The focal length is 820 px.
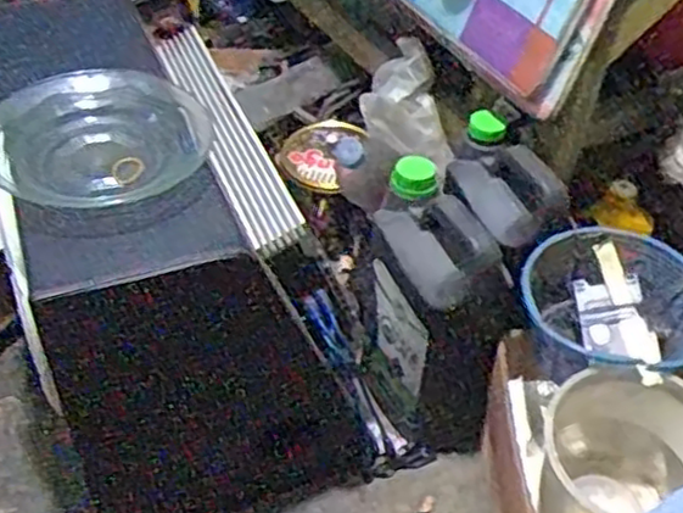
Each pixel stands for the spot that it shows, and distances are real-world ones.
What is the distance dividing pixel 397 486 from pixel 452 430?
0.10 meters

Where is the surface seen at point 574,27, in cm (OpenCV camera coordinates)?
(24.9, -24.5, 88.2)

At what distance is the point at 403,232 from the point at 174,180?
1.047 ft

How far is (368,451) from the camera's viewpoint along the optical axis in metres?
1.03

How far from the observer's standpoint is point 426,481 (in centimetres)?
101.5

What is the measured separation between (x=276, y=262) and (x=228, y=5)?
1064mm

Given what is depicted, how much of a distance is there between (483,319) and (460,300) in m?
0.04

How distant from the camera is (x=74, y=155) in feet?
2.68

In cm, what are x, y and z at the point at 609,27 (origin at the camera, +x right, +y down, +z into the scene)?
(28.6, -24.5, 88.1)

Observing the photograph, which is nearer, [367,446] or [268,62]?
[367,446]

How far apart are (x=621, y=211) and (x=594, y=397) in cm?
33.6

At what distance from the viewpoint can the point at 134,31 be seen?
122.1 centimetres

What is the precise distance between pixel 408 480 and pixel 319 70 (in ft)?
2.54

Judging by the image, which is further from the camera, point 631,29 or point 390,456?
point 390,456

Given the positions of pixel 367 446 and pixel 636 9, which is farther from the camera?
pixel 367 446

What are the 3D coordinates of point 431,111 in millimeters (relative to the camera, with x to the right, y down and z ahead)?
(124, -200, 1130)

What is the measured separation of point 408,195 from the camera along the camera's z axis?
95.9 cm

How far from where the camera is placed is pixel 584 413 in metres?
0.86

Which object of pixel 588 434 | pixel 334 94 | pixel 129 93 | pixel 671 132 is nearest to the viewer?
pixel 129 93

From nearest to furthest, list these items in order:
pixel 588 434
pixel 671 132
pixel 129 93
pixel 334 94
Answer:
pixel 129 93 < pixel 588 434 < pixel 671 132 < pixel 334 94

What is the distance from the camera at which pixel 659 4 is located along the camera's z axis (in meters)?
0.91

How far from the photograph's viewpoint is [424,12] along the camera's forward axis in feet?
3.47

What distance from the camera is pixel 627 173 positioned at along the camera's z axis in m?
1.08
